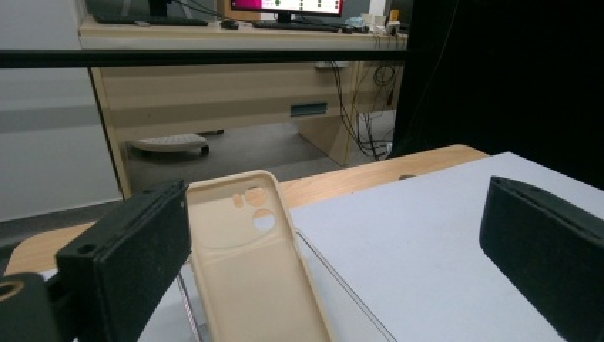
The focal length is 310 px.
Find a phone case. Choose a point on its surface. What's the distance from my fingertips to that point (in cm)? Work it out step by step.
Where the fingertips would meet: at (329, 191), depth: about 11.4 cm
Phone case: at (262, 307), depth: about 22.0 cm
Forward = object depth - fingertip depth = 22.0 - 11.4 = 10.6 cm
Right of the fingertips: about -3.8 cm
Down from the fingertips: about 9.0 cm
Total distance = sqrt(forward^2 + right^2 + down^2) = sqrt(10.6^2 + (-3.8)^2 + 9.0^2) = 14.4 cm
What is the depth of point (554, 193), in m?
0.491
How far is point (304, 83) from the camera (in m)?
1.508
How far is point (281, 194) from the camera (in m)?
0.256
